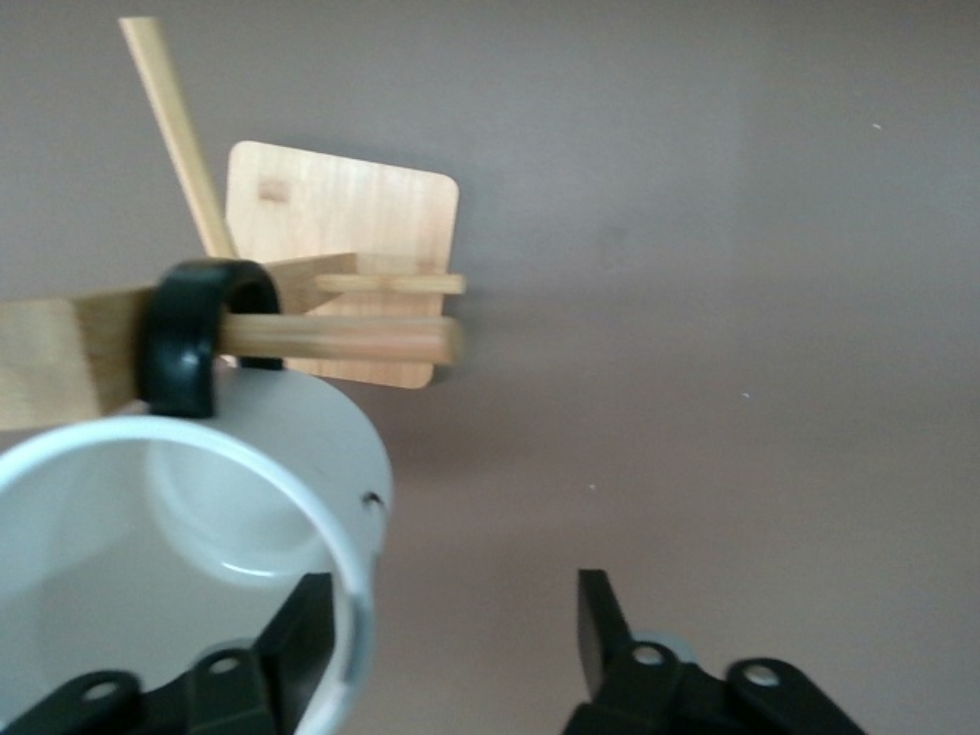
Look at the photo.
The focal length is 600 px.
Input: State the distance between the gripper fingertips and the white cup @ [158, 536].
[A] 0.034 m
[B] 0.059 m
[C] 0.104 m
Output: [C]
